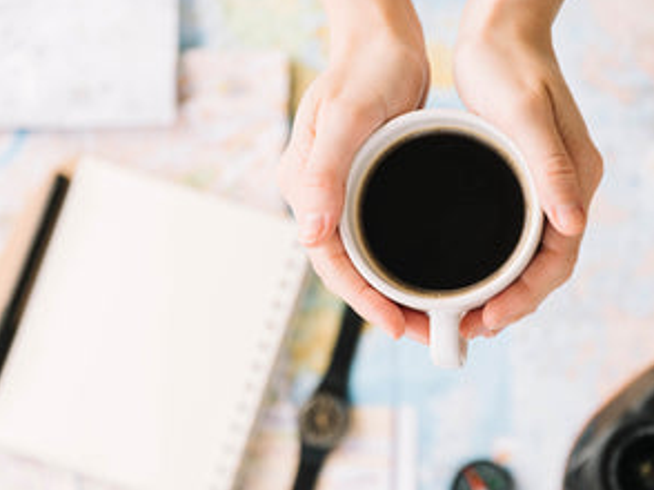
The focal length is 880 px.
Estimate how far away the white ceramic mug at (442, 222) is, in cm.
39.1
